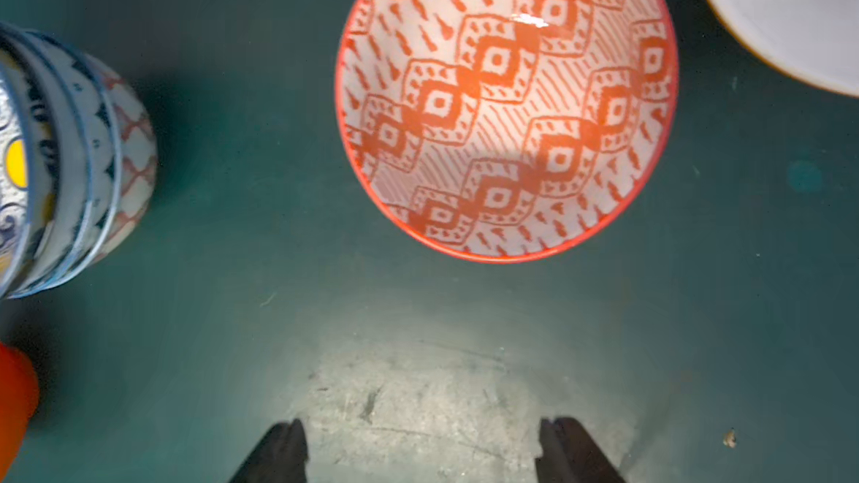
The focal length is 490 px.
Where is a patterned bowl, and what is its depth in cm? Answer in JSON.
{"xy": [507, 71], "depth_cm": 21.4}
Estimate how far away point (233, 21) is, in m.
0.267
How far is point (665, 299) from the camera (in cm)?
21.3
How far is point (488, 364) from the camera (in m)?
0.234
